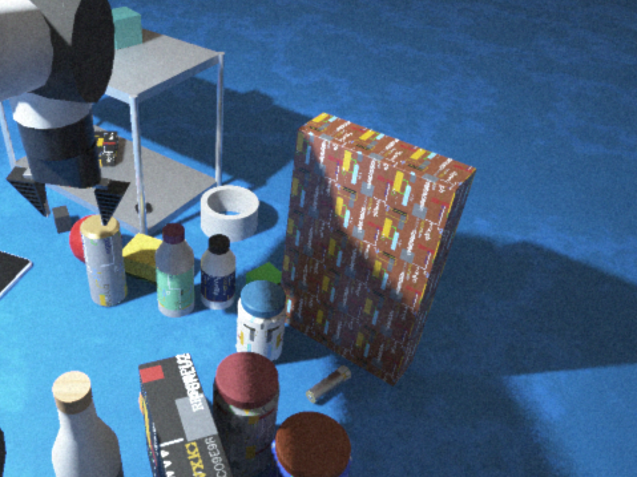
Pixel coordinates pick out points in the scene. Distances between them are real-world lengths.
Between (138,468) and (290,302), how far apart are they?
29.4cm

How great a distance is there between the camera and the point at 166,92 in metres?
1.388

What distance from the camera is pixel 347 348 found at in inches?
31.96

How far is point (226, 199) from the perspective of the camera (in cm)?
103.4

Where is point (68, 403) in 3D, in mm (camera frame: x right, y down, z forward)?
(-197, 131, 450)

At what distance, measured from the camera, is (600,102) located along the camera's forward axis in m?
1.556

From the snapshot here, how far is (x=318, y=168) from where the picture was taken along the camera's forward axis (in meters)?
0.687

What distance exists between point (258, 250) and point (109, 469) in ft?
1.673

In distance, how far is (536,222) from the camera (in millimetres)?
1129

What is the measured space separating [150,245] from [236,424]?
0.385m

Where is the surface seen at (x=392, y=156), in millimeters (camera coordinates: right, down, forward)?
(76, -87, 648)

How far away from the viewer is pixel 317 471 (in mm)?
583

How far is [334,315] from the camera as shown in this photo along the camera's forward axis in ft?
2.605

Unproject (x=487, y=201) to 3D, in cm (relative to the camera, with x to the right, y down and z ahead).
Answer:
(30.5, -6.9, 116.6)

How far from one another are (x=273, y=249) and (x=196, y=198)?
0.599 feet

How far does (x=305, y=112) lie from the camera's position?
1.375 m
